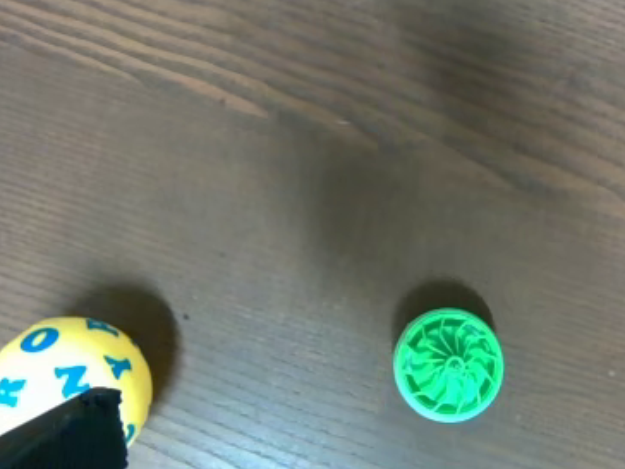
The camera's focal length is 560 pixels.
how far between the spot at pixel (55, 383) and the spot at pixel (400, 456)
(A) 15.8 centimeters
(B) 10.9 centimeters
A
Give the depth of the spot at pixel (55, 383) relative to the camera.
(A) 56.8 centimeters
(B) 35.9 centimeters
(C) 22.7 centimeters
(D) 14.4 centimeters
C
Please give distance of the spot at pixel (191, 18) from the spot at pixel (505, 311).
(A) 8.5 centimeters
(B) 12.0 centimeters
(C) 23.6 centimeters
(D) 16.8 centimeters
C
Verify: the spot at pixel (97, 413) has smaller depth from the camera than the spot at pixel (400, 456).
(A) No
(B) Yes
B
What's the distance from my viewpoint to the spot at pixel (143, 282)?
(A) 29.6 centimeters
(B) 45.0 centimeters
A
Let me know whether the spot at pixel (191, 18) is farther from the camera than 10 centimeters.
(A) No
(B) Yes
B
